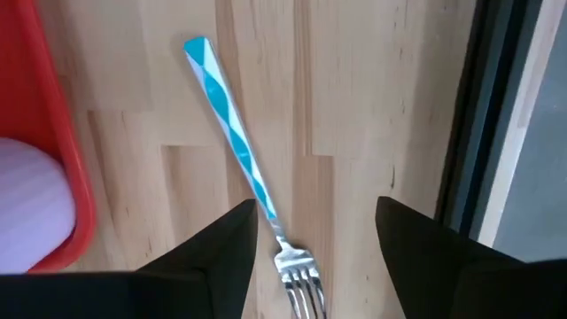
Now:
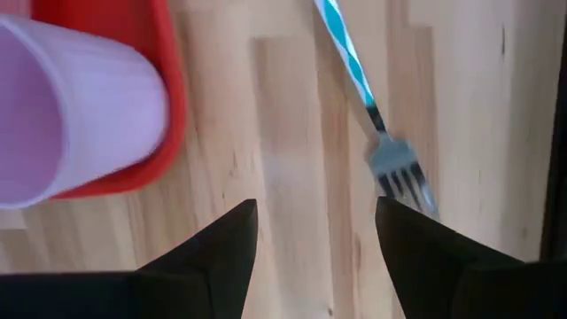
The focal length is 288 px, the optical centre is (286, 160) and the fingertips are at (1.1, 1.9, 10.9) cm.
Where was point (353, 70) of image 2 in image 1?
[258, 193]
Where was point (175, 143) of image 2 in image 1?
[91, 225]
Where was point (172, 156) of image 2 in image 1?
[88, 237]
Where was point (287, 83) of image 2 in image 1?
[199, 189]
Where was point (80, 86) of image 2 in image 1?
out of view
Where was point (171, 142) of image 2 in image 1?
[86, 225]
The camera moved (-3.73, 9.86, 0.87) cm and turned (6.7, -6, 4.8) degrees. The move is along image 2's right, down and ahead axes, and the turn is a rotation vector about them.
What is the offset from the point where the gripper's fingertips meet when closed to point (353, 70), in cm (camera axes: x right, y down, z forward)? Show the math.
In image 1: (258, 193)
Lens distortion: small
Without the rotation = (258, 193) rotated by (-6.7, 6, -4.8) degrees = (292, 229)
Shift in y = 229 - 70 = 159 px
Pixels from centre = 229 - 160 = 69 px
Depth = (focal length * move down - pixels from centre * move ahead) / shift = (288 * 9.86 - 69 * 0.87) / 159 = (2839.68 - 60.03) / 159 = 2779.65 / 159 = 17.5 cm
Right of the camera = (x - centre x) * depth / focal length = (353 - 286) * 17.5 / 288 = 4.1 cm
Down from the camera = (y - centre y) * depth / focal length = (70 - 160) * 17.5 / 288 = -5.5 cm
From the fingertips = (right, down, depth) - fingertips = (4.1, -5.5, 17.5) - (1.1, 1.9, 10.9) = (3.0, -7.4, 6.6) cm
Between the fingers? no
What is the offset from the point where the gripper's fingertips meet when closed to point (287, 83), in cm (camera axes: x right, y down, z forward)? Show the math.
In image 1: (199, 189)
Lens distortion: small
Without the rotation = (199, 189) rotated by (-6.7, 6, -4.8) degrees = (234, 228)
Shift in y = 228 - 83 = 145 px
Pixels from centre = 228 - 160 = 68 px
Depth = (focal length * move down - pixels from centre * move ahead) / shift = (288 * 9.86 - 68 * 0.87) / 145 = (2839.68 - 59.16) / 145 = 2780.52 / 145 = 19.2 cm
Right of the camera = (x - centre x) * depth / focal length = (287 - 286) * 19.2 / 288 = 0.1 cm
Down from the camera = (y - centre y) * depth / focal length = (83 - 160) * 19.2 / 288 = -5.1 cm
From the fingertips = (right, down, depth) - fingertips = (0.1, -5.1, 19.2) - (1.1, 1.9, 10.9) = (-1.0, -7.0, 8.3) cm
Between the fingers? no
